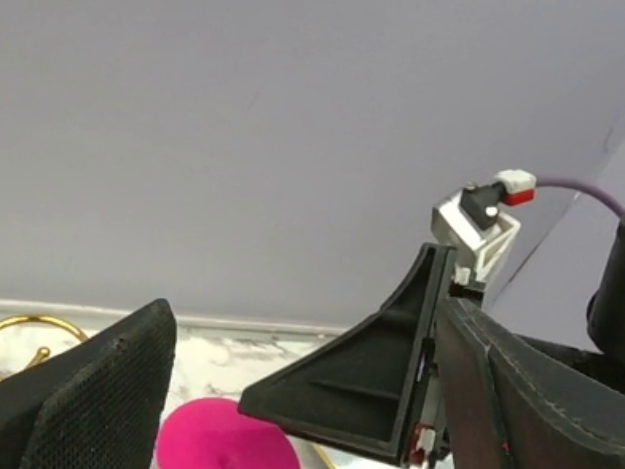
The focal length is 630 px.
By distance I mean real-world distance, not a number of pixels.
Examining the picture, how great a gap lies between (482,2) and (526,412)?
657mm

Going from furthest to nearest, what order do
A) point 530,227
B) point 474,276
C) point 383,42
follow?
1. point 530,227
2. point 383,42
3. point 474,276

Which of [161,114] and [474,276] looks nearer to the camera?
[474,276]

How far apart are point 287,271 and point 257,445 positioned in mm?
533

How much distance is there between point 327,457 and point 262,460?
1.396ft

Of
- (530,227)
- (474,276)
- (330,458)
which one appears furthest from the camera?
(530,227)

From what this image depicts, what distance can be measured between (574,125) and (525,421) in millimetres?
831

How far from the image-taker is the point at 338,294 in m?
0.916

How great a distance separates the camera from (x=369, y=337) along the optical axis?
30.0cm

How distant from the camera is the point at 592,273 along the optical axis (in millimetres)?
895

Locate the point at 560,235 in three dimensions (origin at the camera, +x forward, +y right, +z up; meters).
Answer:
(0.952, 0.384, -0.001)

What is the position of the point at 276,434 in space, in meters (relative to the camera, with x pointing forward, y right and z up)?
(0.334, -0.019, -0.107)

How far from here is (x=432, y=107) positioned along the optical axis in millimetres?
738

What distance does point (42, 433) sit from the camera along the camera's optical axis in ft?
0.270

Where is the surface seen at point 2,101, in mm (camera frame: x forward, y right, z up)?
(585, -287, 123)

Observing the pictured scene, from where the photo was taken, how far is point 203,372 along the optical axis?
0.777m

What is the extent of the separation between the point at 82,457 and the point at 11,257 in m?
0.680

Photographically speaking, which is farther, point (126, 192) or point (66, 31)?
point (126, 192)

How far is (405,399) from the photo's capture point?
0.277 m

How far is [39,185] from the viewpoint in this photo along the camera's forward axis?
0.655 metres

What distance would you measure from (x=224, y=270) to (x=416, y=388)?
55.6cm

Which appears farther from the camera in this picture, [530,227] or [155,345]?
[530,227]

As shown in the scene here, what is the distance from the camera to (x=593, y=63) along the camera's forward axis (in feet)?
2.514
